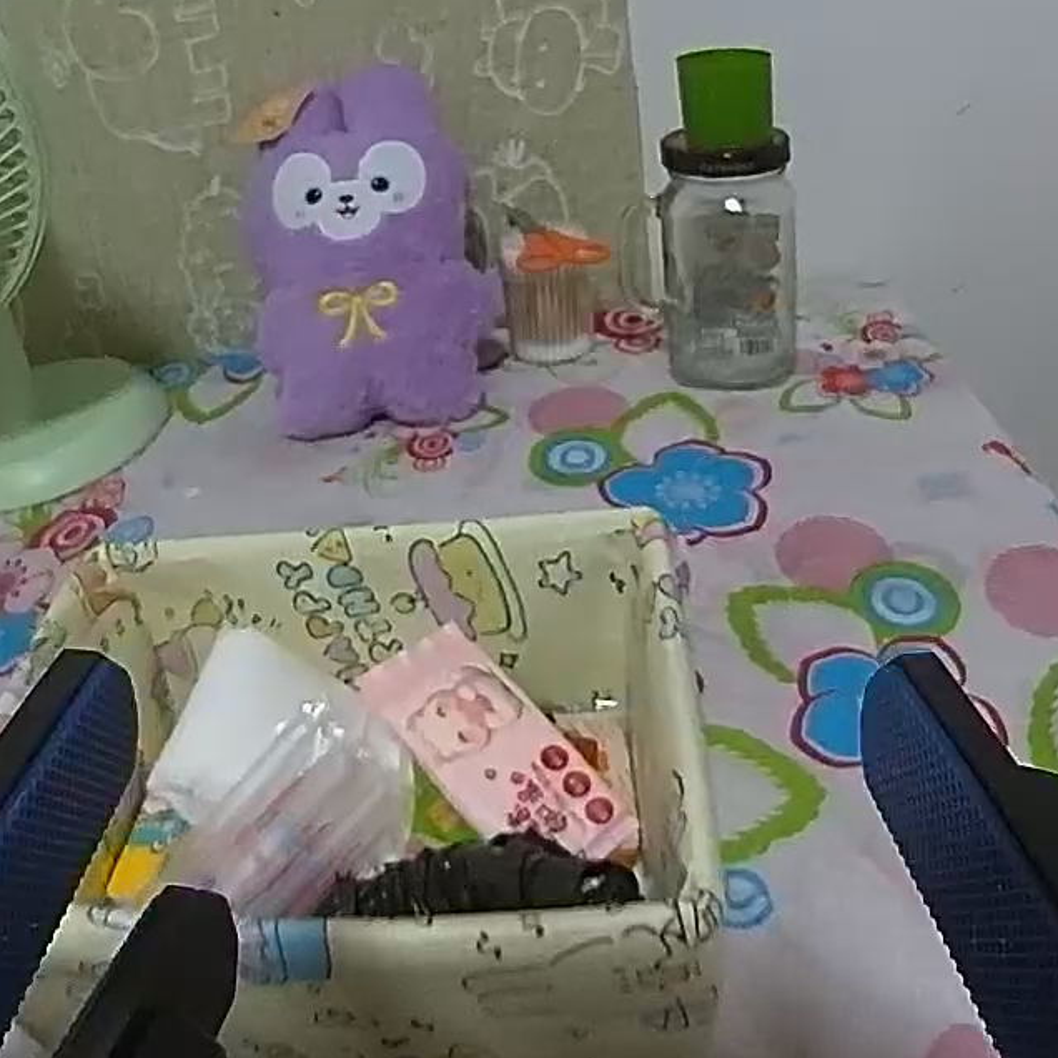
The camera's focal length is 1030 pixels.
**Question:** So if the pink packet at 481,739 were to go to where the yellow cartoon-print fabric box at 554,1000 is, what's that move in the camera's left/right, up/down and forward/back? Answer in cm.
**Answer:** right by 2 cm, down by 3 cm and back by 10 cm

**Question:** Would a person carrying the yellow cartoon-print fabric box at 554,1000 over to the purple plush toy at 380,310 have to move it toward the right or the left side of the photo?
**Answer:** left

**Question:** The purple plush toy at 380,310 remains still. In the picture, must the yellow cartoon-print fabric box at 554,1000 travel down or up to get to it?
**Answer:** up

